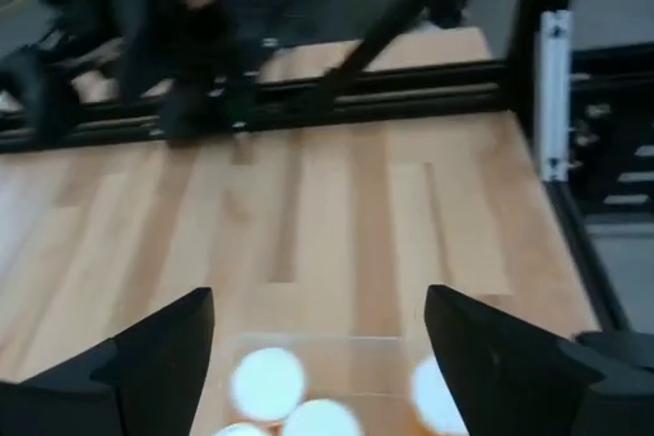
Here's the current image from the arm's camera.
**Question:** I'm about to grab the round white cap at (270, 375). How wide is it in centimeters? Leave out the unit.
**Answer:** 5

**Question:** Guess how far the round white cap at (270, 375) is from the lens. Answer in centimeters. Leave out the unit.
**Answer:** 25

